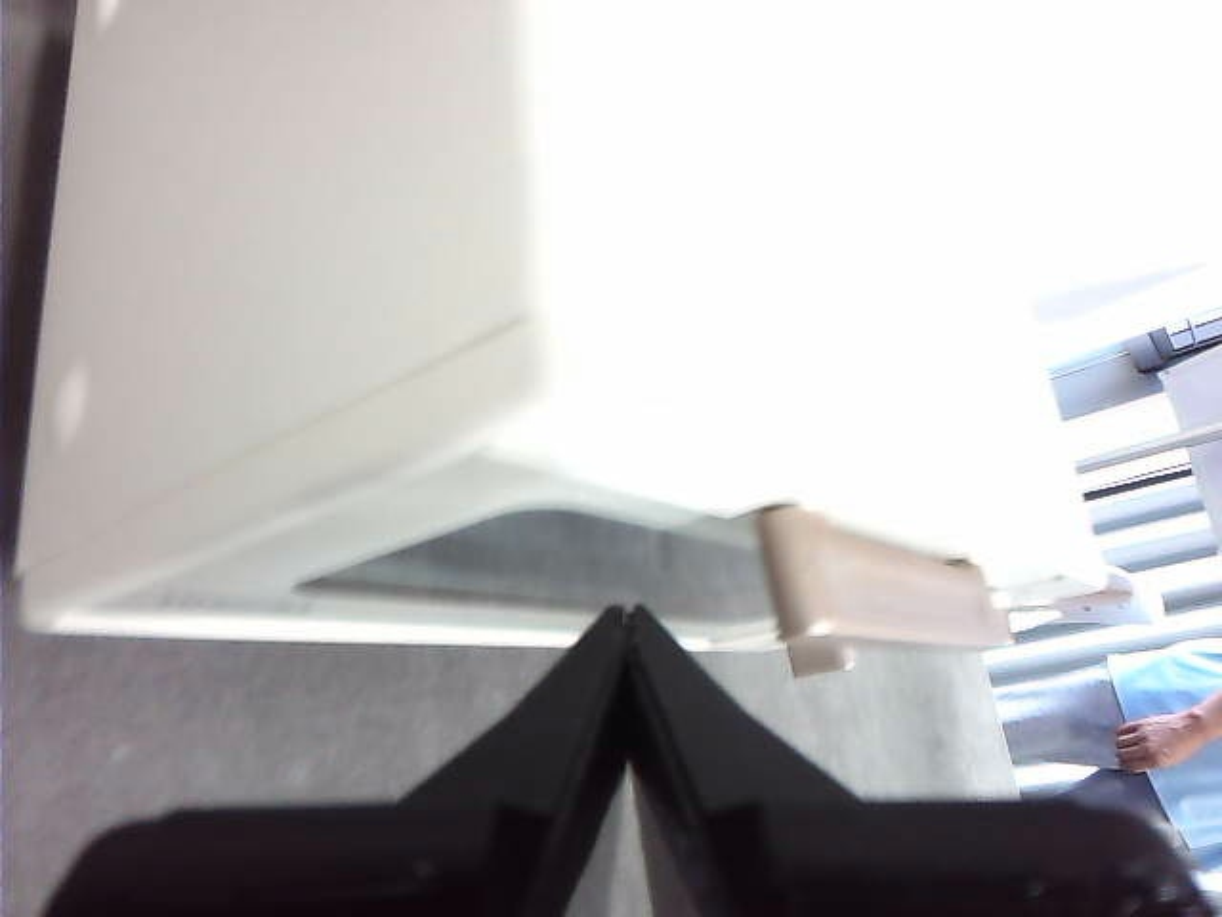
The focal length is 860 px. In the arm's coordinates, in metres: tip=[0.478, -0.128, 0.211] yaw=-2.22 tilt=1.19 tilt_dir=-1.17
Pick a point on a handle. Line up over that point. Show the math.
Handle: pixel (869, 591)
Spot straight below the gripper: (58, 830)
Offset right in the image ≈ 0.079 m
Offset up in the image ≈ 0.037 m
Image right, in the arm's axes = (cos(yaw), sin(yaw)) = (cos(-2.22), sin(-2.22)) = (-0.605, -0.797)
Image up, in the arm's axes = (-sin(yaw), cos(yaw)) = (0.797, -0.605)
Move = offset right * image right + offset up * image up = 0.079 * (-0.605, -0.797) + 0.037 * (0.797, -0.605) = (-0.018, -0.085) m
Target = tip + move = (0.478, -0.128) + (-0.018, -0.085) = (0.460, -0.213) m
Distance to move = sqrt((-0.018)^2 + (-0.085)^2) = 0.087 m
Lined up before moving (within 0.02 m)? 0.087 >= 0.02, so no
